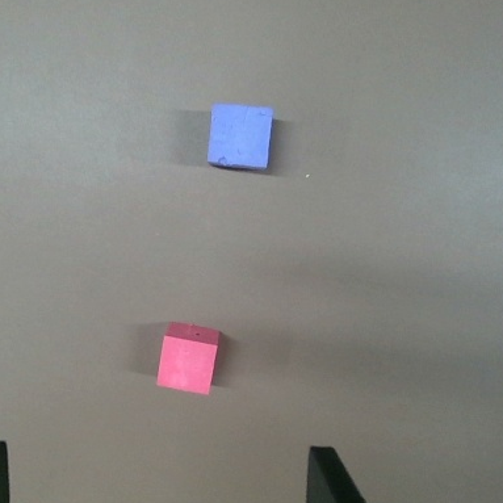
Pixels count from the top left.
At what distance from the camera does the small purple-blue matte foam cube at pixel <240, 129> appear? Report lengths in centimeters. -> Approximately 51.6 centimeters.
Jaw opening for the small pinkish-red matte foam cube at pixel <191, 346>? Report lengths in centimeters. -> 5.8 centimeters
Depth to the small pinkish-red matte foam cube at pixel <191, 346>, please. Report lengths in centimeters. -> I'd estimate 56.0 centimeters.
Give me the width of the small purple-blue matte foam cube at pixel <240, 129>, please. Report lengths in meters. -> Looks like 0.060 meters.
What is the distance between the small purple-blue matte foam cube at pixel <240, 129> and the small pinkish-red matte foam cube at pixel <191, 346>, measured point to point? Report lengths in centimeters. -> Roughly 23.5 centimeters.
